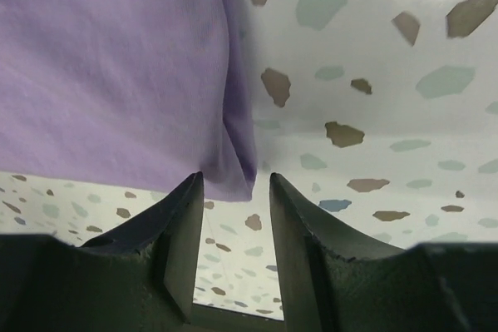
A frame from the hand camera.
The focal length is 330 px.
(1) What's the left-right separation from the fingertips to the cloth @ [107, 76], in inches? Round it.
Solution: Left: 2 inches.
(2) if the hand moves 2.6 inches straight ahead, does it still fall short of the cloth
True or false?
Solution: False.
